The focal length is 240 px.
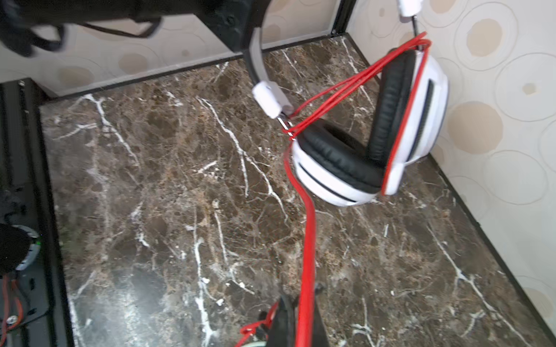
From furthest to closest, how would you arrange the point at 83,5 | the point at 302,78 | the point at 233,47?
1. the point at 302,78
2. the point at 233,47
3. the point at 83,5

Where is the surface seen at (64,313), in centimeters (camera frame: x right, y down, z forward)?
(-30.1, 18.6, 37.8)

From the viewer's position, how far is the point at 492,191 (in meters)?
0.47

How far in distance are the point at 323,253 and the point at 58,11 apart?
42.3 cm

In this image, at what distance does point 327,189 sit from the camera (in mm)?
213

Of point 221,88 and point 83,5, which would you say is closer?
point 83,5

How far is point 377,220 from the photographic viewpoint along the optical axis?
47.4 centimetres

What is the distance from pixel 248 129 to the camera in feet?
1.70

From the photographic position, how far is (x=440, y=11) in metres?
0.45

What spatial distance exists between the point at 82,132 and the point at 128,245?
22.4cm

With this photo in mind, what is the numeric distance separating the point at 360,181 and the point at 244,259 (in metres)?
0.29

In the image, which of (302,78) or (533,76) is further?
(302,78)

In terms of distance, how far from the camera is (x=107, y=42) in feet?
1.66

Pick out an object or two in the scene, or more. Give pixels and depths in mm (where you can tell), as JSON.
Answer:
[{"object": "white-and-black headphones", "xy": [360, 167], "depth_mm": 199}, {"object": "red cable", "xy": [307, 246]}]

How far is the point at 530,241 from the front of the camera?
1.435 feet

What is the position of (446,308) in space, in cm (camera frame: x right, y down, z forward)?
(30.7, 23.0, 42.5)

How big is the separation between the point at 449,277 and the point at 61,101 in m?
0.81

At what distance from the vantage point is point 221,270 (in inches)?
16.35
